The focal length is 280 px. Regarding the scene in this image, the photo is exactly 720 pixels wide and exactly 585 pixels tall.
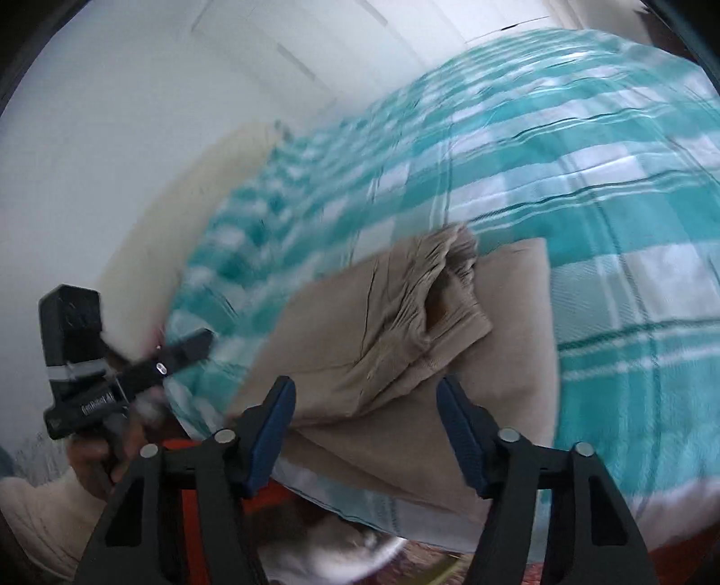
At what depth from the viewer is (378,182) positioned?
1.746 feet

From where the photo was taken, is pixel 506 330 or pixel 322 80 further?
pixel 322 80

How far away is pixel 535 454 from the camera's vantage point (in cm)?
6.0

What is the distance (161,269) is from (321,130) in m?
1.129

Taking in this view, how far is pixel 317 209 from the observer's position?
2.293ft

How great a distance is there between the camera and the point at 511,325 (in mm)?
157

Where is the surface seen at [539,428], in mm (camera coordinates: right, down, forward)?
(89, 60, 111)

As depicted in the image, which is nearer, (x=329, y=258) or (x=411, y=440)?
(x=411, y=440)

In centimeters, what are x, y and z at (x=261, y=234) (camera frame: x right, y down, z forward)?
(-35.9, -26.3, 89.3)

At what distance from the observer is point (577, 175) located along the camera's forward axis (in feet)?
0.687

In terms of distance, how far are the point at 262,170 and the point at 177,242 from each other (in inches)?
20.51

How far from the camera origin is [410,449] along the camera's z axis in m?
0.153

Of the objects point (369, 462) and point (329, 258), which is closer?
point (369, 462)

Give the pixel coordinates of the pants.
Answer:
(405, 342)

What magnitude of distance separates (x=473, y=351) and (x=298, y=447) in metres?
0.179

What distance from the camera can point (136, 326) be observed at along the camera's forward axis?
0.831 meters

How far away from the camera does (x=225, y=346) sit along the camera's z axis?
1.917 feet

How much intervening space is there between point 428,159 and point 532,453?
0.495 m
